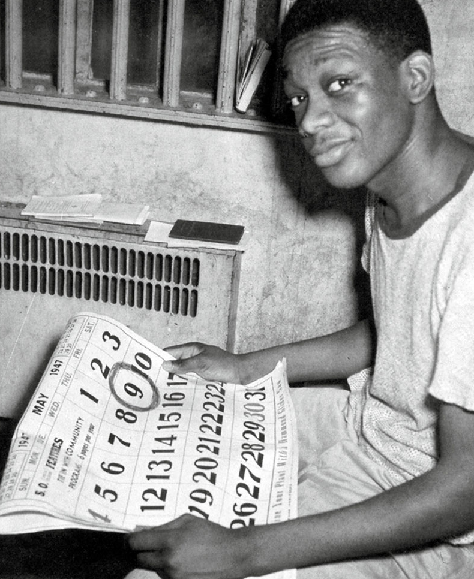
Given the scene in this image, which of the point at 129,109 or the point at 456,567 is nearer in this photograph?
the point at 456,567

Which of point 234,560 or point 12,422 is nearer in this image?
point 234,560

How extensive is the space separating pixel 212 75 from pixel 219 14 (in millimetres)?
128

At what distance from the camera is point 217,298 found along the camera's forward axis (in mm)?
1815

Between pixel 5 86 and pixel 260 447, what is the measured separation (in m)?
1.06

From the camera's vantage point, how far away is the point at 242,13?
176 centimetres

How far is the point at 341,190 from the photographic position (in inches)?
71.2

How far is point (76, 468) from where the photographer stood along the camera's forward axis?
1.06 m

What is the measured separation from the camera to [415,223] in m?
1.09

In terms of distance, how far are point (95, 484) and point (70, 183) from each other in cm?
100

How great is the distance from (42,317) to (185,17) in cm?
75

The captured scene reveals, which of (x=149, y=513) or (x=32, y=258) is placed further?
(x=32, y=258)

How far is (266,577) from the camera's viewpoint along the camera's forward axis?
1020mm

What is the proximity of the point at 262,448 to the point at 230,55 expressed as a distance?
868 mm

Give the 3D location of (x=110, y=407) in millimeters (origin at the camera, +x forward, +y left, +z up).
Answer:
(1199, 187, -174)

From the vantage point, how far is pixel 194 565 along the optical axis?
98 cm

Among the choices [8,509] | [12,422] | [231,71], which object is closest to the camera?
[8,509]

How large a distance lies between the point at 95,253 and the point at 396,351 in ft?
2.95

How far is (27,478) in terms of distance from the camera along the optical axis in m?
1.01

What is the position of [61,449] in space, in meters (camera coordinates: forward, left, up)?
(1.08, 0.23, -0.21)

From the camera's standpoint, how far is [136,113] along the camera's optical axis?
1749mm

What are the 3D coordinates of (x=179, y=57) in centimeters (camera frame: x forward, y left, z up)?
(170, 12, 48)

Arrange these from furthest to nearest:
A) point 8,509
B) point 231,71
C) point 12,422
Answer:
point 12,422
point 231,71
point 8,509
